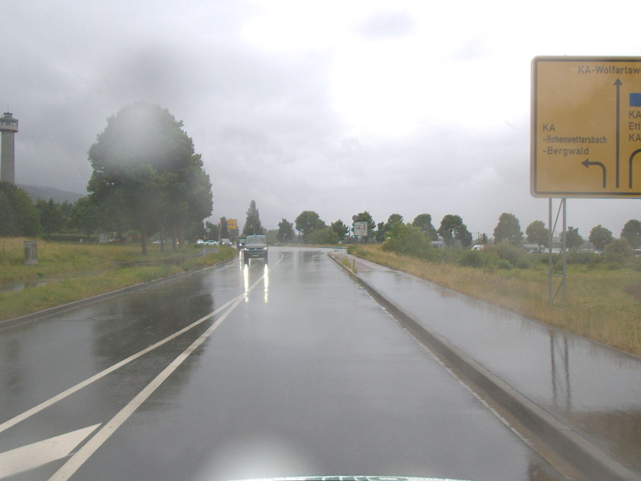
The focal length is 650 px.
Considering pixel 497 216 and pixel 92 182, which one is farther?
pixel 92 182

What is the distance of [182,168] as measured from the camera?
50431mm

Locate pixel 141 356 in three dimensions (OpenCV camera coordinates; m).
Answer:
(-2.39, 1.47, 8.65)

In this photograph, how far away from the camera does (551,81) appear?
12951mm

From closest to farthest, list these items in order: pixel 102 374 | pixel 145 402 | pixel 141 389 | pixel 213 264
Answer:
pixel 145 402, pixel 141 389, pixel 102 374, pixel 213 264

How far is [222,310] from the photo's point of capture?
1418 centimetres

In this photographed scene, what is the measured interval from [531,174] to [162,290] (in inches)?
681

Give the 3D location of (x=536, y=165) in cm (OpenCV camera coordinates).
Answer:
(435, -144, 1299)

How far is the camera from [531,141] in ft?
42.9

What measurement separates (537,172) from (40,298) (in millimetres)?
11701

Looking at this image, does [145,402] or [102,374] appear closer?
[145,402]

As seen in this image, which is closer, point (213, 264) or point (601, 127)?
point (601, 127)

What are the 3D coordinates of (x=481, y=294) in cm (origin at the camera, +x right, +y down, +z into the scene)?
(374, 119, 1500)

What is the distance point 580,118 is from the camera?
12.1 meters

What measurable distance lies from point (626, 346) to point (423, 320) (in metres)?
3.55

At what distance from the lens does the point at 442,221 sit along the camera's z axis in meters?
13.6

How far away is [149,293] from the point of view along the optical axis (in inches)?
923

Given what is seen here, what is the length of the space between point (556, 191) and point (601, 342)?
16.4 ft

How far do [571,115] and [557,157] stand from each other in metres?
0.85

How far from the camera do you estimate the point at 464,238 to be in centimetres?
1347

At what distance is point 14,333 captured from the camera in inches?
522

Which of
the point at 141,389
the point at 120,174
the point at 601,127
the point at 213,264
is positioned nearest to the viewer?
the point at 141,389

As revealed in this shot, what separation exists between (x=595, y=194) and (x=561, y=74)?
2385 millimetres
